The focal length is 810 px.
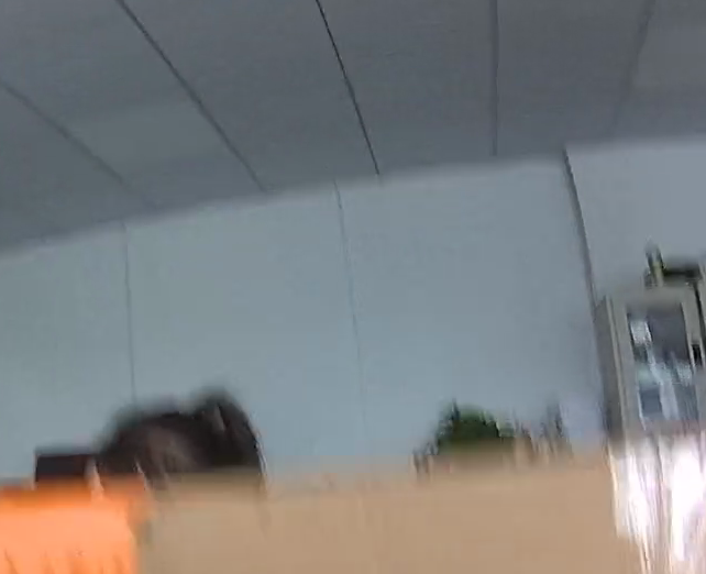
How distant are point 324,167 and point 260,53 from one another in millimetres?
1130

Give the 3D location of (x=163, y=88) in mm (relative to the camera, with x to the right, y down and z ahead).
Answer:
(-712, -799, 3134)

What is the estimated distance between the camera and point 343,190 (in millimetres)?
4363

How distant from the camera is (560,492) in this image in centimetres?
26.3

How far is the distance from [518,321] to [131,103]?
2.098 meters

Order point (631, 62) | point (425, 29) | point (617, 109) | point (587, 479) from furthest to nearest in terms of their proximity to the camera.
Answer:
1. point (617, 109)
2. point (631, 62)
3. point (425, 29)
4. point (587, 479)

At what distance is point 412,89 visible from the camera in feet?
11.386

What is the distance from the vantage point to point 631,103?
3.730m

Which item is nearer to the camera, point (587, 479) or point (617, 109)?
point (587, 479)

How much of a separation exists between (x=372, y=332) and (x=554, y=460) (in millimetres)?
3872

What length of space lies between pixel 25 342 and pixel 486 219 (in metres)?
2.576

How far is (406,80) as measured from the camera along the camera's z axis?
133.49 inches

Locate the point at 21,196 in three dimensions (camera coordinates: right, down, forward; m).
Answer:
(-1.580, -0.481, 3.765)

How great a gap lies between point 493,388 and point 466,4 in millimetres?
1878

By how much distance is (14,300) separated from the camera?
435.6cm

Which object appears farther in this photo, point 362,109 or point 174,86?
point 362,109

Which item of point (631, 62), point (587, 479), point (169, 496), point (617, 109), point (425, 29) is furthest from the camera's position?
point (617, 109)

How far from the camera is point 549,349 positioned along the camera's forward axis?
3.990 metres

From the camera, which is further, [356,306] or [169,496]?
[356,306]

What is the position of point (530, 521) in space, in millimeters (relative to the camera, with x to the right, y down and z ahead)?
(61, 75, 263)

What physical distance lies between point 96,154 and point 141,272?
38.16 inches

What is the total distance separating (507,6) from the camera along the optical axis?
2916 mm

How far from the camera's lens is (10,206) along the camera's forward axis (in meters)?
3.833
